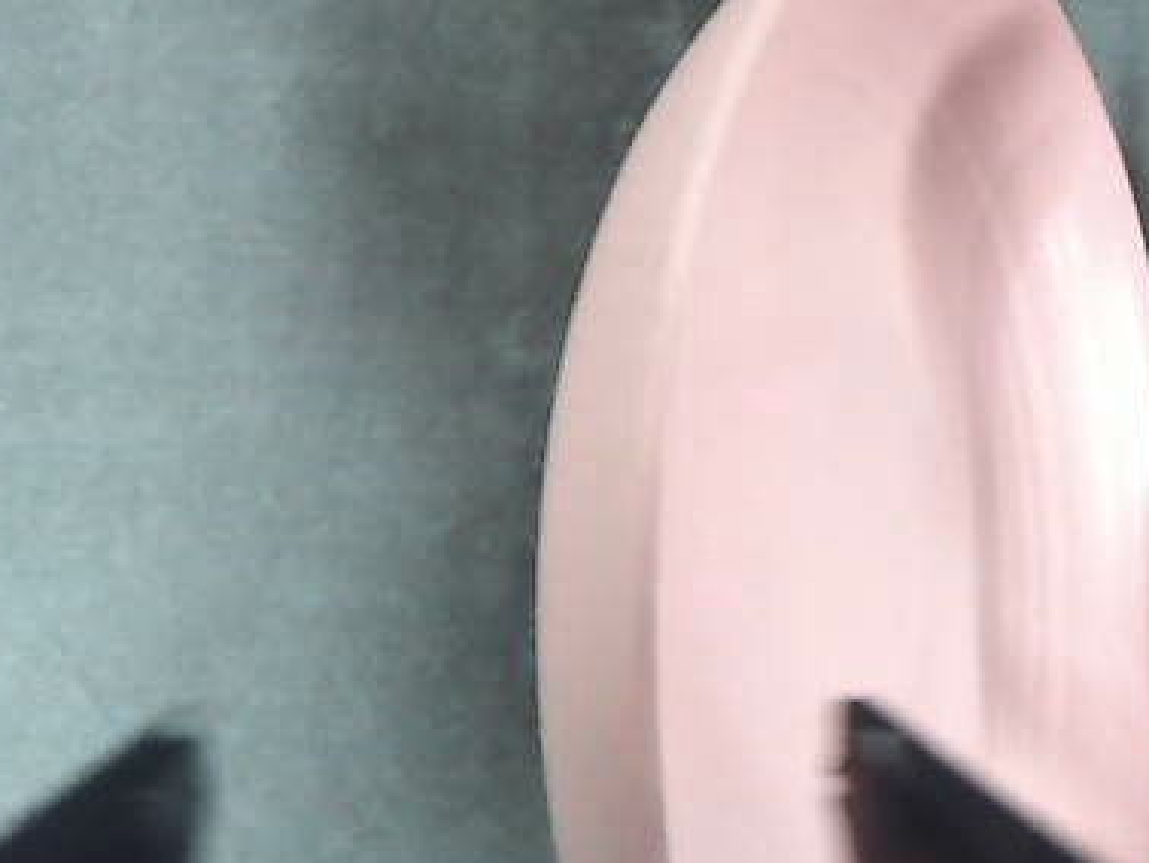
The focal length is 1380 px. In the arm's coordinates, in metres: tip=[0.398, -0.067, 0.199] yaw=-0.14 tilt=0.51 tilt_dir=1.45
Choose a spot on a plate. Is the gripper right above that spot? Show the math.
Plate: at (858, 457)
Going straight down, the gripper lands at: (534, 733)
Offset right in the image ≈ 0.055 m
Offset up in the image ≈ 0.039 m
Image right, in the arm's axes = (cos(yaw), sin(yaw)) = (cos(-0.14), sin(-0.14)) = (0.990, -0.140)
Image up, in the arm's axes = (-sin(yaw), cos(yaw)) = (0.140, 0.990)
Move = offset right × image right + offset up × image up = 0.055 × (0.990, -0.140) + 0.039 × (0.140, 0.990) = (0.060, 0.031) m
Goal = tip + move = (0.398, -0.067) + (0.060, 0.031) = (0.458, -0.036) m
Length of the move = √(0.060² + 0.031²) = 0.068 m
Lined up (within 0.02 m)? 0.068 ≥ 0.02, so no
